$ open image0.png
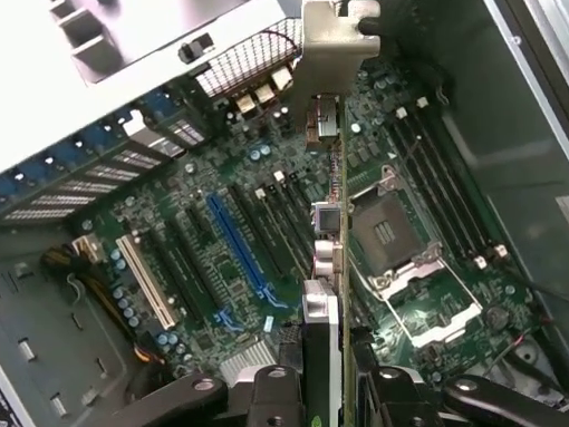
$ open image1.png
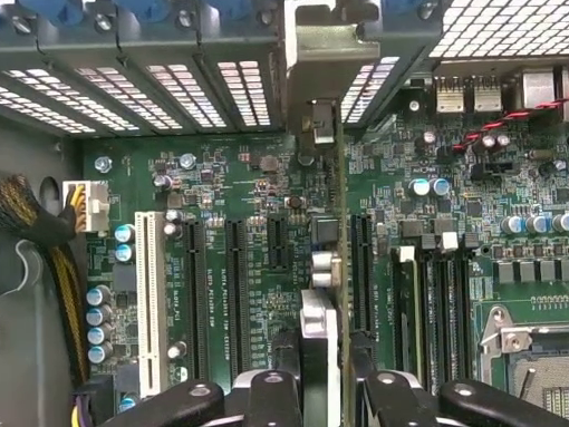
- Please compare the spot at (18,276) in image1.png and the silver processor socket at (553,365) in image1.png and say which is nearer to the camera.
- The spot at (18,276) in image1.png.
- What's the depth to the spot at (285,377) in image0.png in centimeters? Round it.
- About 11 cm.
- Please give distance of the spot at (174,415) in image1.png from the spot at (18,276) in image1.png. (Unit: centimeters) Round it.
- About 12 cm.
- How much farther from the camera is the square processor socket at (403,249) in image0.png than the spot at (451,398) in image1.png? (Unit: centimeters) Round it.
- 28 cm.
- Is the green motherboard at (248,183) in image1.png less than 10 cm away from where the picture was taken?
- No.
